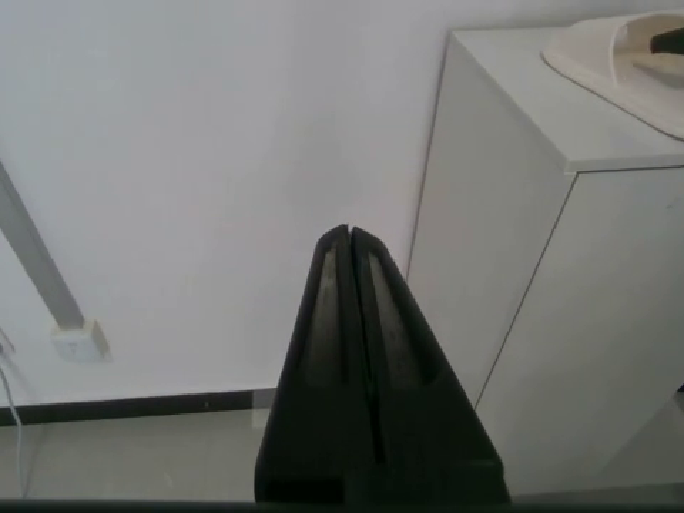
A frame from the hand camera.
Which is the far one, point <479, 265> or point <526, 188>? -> I'd go with point <479, 265>.
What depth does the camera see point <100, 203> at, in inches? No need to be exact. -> I'd say 26in.
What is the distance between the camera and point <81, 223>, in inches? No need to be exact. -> Its depth is about 27in.
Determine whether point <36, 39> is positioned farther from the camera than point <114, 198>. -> no
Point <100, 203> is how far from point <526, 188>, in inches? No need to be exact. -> It's about 23in.
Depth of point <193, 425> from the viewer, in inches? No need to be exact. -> That's 40in.
